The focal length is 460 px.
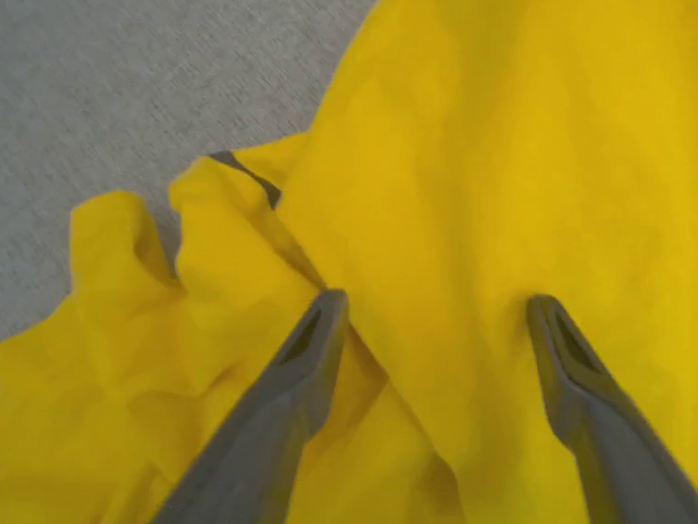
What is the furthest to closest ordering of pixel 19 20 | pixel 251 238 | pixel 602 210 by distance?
pixel 19 20
pixel 251 238
pixel 602 210

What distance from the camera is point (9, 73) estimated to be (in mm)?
154

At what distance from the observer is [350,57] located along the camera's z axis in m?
0.125

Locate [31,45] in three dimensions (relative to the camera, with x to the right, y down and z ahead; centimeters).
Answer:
(-9.9, -6.8, 15.6)

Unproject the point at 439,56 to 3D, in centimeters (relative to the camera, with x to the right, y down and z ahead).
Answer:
(2.4, -5.3, 11.6)

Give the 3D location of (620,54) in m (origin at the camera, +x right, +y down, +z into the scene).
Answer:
(0.066, -0.051, 0.102)

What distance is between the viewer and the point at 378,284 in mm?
112

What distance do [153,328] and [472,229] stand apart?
8.5cm

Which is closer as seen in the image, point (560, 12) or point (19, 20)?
point (560, 12)

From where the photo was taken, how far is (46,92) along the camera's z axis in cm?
15.2

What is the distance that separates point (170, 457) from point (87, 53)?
0.124 metres

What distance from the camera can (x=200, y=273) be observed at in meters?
0.118

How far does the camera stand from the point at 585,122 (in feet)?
0.333

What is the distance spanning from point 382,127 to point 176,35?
81mm

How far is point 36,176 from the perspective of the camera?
0.147 meters

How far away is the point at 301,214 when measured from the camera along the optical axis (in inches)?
4.66

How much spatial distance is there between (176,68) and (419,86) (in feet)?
0.263

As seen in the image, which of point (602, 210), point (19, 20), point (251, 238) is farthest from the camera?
point (19, 20)

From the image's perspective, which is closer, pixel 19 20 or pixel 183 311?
pixel 183 311

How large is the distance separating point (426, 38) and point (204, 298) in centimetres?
8.7

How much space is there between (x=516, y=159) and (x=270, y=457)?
8.1 cm

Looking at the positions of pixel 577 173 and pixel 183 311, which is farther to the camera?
pixel 183 311

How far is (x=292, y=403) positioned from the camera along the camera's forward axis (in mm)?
77
